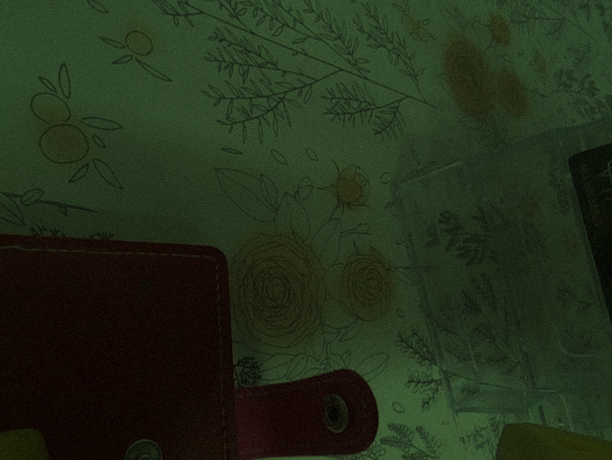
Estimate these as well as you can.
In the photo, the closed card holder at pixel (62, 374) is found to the left of the gripper.
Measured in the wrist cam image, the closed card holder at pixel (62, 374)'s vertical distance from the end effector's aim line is 1.1 centimetres up.
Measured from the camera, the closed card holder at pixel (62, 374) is 9.8 centimetres away.
